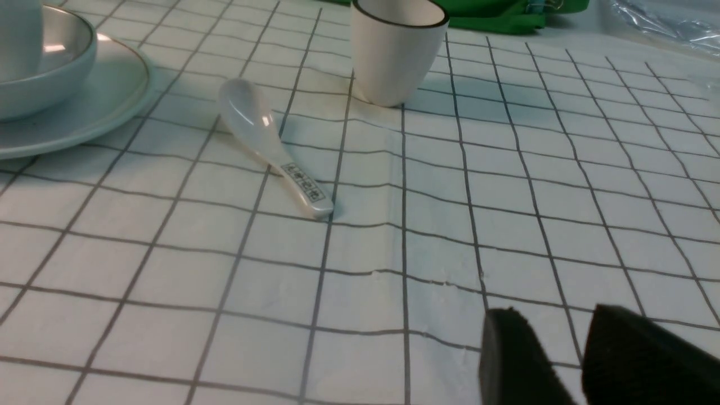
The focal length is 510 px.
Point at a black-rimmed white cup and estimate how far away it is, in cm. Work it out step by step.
Pixel: (397, 51)
Endpoints: (352, 53), (437, 53)
Apparent size = 437 - 352 = 85 px
Actual size ≈ 6.9 cm
Depth = focal length × actual size / apparent size = 510 × 6.9 / 85 = 41.4 cm
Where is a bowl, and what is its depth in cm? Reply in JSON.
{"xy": [68, 81], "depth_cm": 32.5}
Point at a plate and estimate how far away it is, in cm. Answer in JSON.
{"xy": [115, 107], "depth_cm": 35.9}
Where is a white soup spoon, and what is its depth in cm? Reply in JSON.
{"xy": [270, 147], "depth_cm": 35.9}
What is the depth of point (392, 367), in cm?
25.2
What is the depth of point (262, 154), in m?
0.353
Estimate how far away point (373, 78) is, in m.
0.419
